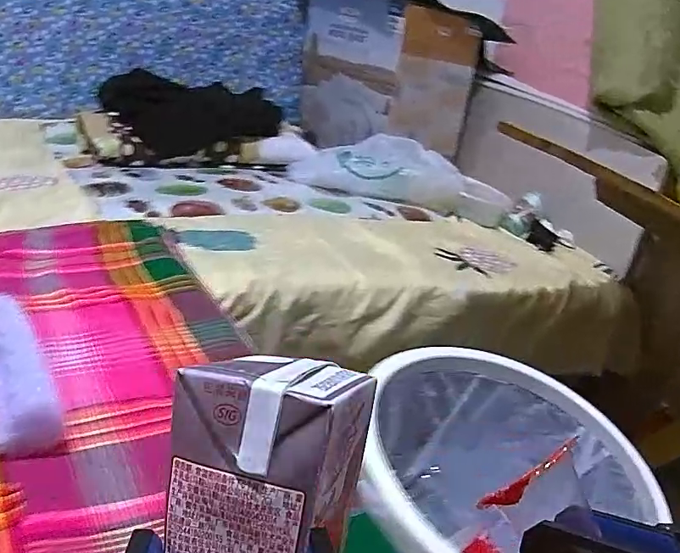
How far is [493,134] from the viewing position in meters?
1.424

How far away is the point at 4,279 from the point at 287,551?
1.124ft

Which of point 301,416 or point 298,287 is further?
point 298,287

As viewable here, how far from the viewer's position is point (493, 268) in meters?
0.915

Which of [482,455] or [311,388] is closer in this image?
[311,388]

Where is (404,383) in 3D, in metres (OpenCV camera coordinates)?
(0.047, 0.075, 0.368)

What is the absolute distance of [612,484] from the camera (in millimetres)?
346

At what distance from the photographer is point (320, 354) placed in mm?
665

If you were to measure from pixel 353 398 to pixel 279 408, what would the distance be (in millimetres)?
19

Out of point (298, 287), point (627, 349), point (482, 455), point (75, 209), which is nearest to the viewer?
point (482, 455)

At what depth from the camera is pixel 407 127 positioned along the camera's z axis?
4.334 feet

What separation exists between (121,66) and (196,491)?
1.416m

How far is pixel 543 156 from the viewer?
1308 millimetres

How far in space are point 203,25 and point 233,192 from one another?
701 mm

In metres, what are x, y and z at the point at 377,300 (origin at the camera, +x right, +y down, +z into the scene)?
(0.050, 0.031, 0.703)

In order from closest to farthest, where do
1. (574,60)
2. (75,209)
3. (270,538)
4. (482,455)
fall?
(270,538), (482,455), (75,209), (574,60)

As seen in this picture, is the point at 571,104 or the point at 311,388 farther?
the point at 571,104

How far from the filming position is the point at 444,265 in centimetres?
85.8

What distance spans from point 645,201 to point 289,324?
0.436m

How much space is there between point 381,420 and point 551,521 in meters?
0.198

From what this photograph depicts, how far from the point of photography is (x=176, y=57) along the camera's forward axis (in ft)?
4.353

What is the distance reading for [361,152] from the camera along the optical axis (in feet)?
3.846

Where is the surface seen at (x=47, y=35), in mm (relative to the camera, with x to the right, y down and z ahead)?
(-690, -679, 1108)
